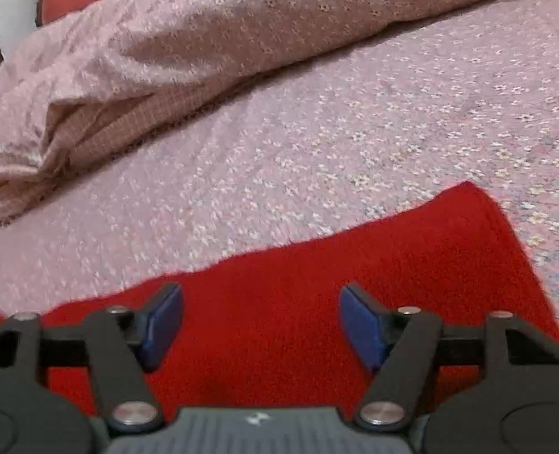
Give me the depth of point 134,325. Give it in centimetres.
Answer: Roughly 9.7 centimetres from the viewpoint.
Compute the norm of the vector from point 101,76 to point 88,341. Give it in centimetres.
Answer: roughly 56.6 centimetres
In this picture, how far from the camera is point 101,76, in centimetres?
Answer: 54.5 centimetres.
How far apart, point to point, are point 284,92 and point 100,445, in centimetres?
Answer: Roughly 51.7 centimetres.
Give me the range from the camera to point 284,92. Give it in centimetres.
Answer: Its depth is about 52.5 centimetres.
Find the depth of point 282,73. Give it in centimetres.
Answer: Maybe 58.4 centimetres.
